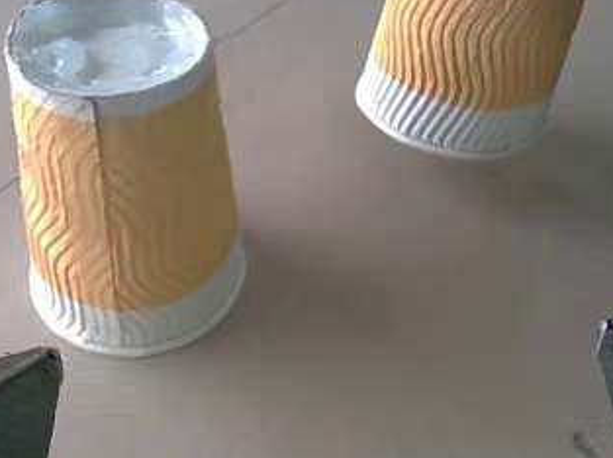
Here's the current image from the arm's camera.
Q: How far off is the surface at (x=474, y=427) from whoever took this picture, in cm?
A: 22.1 centimeters from the camera.
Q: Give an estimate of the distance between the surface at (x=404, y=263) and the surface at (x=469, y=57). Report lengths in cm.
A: Somewhere around 7.1 centimeters.
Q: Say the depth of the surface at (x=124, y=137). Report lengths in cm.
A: About 19.3 centimeters from the camera.
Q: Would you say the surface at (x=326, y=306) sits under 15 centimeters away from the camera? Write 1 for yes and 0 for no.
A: 0
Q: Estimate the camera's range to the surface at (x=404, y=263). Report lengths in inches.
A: About 10.5 inches from the camera.
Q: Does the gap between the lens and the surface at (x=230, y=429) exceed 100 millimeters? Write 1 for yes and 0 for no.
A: 1
